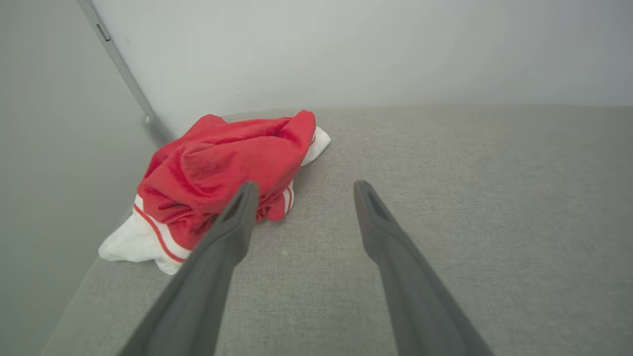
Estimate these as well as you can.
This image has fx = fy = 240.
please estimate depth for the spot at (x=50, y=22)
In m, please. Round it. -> Maybe 0.40 m.
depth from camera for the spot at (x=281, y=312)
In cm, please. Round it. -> Somewhere near 18 cm.
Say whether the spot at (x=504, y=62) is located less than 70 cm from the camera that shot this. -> yes
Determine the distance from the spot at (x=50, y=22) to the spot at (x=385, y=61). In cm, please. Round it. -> 64 cm
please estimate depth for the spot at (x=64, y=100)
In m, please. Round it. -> Roughly 0.44 m.
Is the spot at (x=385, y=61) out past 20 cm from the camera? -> yes
